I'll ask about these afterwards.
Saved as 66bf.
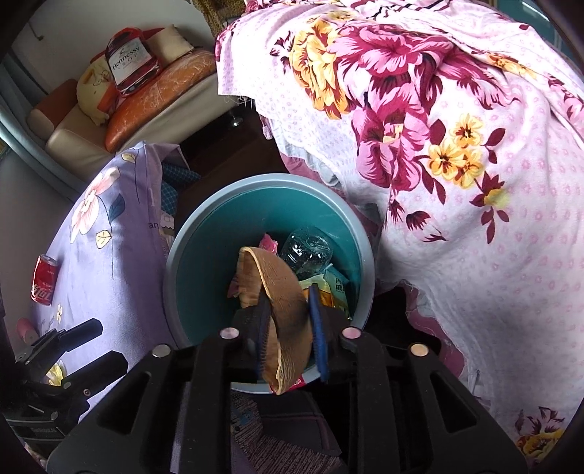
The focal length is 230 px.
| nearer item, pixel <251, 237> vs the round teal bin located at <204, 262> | the round teal bin located at <204, 262> |
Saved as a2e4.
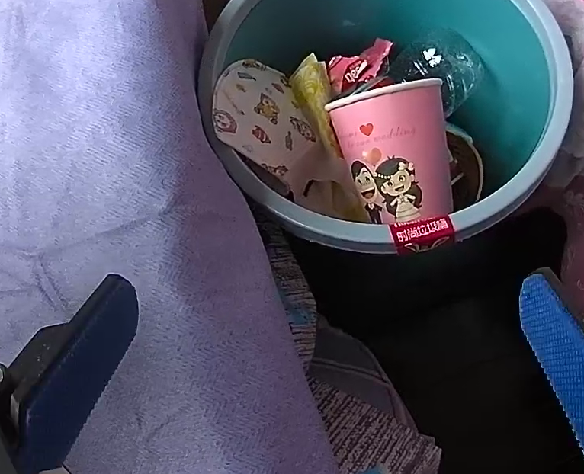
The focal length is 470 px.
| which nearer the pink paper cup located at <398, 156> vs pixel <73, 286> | pixel <73, 286> |
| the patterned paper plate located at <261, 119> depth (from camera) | 29 centimeters |
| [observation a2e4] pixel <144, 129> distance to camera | 21 centimeters |
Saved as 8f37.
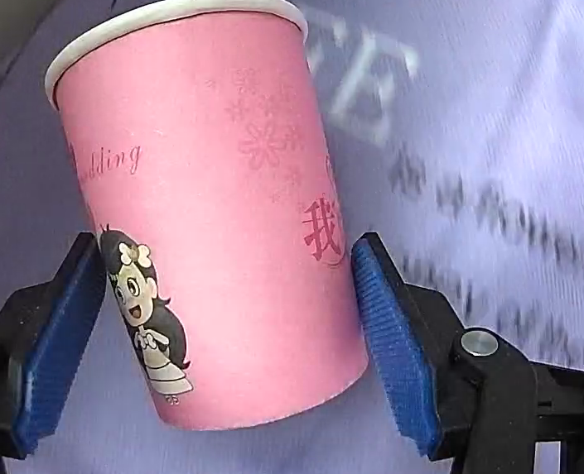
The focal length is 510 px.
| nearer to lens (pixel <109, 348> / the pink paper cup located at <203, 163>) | the pink paper cup located at <203, 163> |
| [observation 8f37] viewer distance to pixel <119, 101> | 9 centimeters |
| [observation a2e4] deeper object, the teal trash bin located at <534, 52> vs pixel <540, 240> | pixel <540, 240> |
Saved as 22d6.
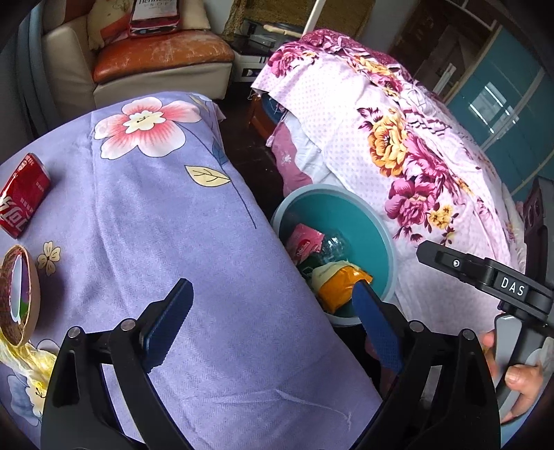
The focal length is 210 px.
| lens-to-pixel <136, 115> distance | 24 centimeters |
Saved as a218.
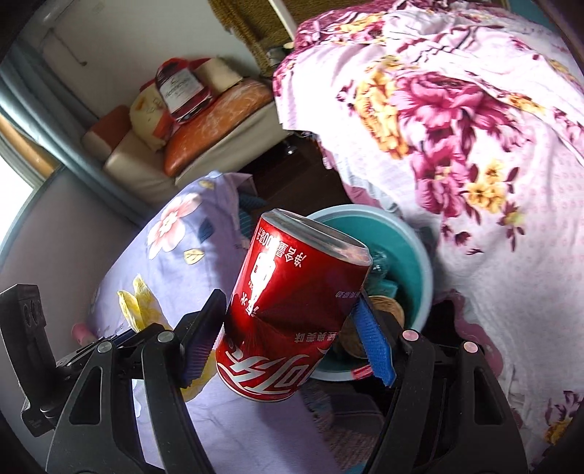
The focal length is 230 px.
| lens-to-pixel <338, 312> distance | 10 centimeters |
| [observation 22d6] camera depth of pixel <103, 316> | 13 centimeters |
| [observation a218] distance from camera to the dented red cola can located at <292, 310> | 9 centimeters |
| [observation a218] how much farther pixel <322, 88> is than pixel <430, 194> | 10 centimeters |
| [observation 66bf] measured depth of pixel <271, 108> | 35 centimeters |
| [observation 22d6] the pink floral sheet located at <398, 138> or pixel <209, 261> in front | pixel <209, 261> |
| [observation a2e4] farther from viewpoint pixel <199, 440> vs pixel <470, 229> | pixel <470, 229> |
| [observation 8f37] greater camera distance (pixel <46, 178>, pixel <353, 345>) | pixel <46, 178> |
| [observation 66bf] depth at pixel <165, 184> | 41 centimeters |
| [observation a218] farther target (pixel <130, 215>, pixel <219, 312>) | pixel <130, 215> |
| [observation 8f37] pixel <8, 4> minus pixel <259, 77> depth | 13 centimeters |
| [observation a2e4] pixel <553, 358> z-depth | 9 centimeters |
